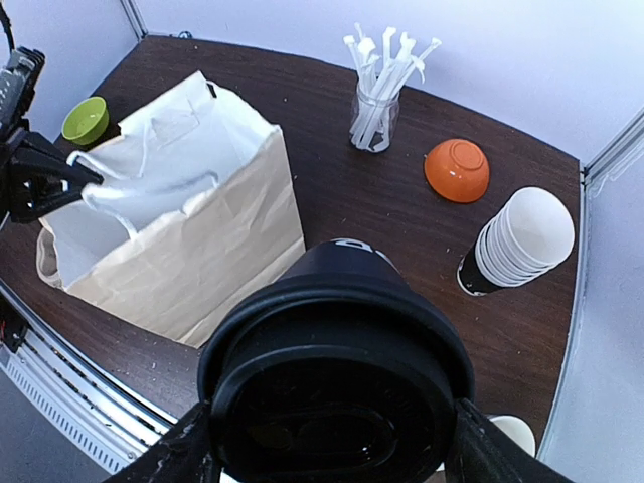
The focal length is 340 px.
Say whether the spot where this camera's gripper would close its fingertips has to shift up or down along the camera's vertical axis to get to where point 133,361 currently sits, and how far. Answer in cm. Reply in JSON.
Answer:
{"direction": "down", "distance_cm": 12.9}

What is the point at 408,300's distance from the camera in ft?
0.286

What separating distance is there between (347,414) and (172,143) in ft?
0.920

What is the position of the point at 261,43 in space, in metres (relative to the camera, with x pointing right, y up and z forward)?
(-0.150, 0.443, 0.681)

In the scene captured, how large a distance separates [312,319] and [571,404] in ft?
1.838

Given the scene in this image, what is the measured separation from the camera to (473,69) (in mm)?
541

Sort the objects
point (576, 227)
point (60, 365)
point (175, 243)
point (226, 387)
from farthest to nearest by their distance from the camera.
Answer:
point (576, 227), point (60, 365), point (175, 243), point (226, 387)

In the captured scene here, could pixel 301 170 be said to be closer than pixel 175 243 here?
No

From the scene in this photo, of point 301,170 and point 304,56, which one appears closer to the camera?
point 301,170

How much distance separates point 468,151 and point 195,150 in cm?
41.0

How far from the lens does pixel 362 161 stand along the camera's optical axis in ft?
1.835

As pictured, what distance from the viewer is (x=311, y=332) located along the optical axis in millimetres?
81

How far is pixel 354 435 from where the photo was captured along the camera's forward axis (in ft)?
0.290

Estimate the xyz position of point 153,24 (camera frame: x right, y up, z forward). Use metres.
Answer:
(-0.469, 0.578, 0.716)

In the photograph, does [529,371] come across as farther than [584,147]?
No

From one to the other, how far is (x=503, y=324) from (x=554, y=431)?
0.209 metres

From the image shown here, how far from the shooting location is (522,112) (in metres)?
0.565

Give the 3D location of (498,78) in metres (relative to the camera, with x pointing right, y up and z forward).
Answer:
(0.317, 0.295, 0.531)

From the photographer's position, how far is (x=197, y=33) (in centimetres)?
70.7

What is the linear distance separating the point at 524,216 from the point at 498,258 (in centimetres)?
5.7

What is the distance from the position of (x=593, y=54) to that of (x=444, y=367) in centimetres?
60.7

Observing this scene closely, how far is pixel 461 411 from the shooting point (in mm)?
79

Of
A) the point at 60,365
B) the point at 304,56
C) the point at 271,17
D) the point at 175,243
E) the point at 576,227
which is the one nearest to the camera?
the point at 175,243

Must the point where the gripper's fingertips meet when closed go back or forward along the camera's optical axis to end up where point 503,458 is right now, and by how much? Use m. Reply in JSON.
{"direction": "back", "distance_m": 0.036}

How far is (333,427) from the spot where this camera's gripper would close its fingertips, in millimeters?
4

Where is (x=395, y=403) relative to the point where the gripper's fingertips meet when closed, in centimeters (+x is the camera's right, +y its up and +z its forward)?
(1.7, 1.1, -1.0)

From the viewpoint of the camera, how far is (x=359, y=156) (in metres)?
0.562
